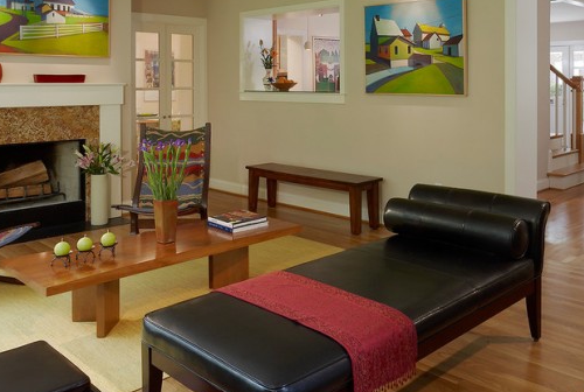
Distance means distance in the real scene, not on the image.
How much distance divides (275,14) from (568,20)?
21.7 ft

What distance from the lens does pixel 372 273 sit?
281 centimetres

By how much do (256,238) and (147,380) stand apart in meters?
1.59

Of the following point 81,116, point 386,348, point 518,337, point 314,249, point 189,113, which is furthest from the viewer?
point 189,113

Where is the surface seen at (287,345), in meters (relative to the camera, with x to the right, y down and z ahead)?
(-0.01, 0.49, 2.08)

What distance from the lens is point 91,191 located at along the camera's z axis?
237 inches

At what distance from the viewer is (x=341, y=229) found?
5.89m

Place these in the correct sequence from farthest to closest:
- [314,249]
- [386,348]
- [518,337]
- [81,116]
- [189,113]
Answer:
1. [189,113]
2. [81,116]
3. [314,249]
4. [518,337]
5. [386,348]

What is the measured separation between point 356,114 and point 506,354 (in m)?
3.43

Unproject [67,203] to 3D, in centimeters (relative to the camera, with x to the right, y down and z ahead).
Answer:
(-212, 7, 608)

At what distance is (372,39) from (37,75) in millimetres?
3036

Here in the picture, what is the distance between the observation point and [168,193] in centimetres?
370

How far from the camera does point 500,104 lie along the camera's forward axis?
16.6ft

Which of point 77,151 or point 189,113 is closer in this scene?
point 77,151

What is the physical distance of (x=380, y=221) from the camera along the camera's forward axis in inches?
239

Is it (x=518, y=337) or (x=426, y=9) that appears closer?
(x=518, y=337)

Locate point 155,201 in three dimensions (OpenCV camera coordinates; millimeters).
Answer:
(-791, 30, 3742)

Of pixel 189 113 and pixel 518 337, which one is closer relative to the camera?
pixel 518 337

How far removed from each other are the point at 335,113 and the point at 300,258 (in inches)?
78.7

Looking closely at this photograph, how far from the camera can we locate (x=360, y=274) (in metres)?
2.79

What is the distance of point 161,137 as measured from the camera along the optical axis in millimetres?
5406

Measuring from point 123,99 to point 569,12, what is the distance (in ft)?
23.7

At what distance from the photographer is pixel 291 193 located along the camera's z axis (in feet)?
23.0
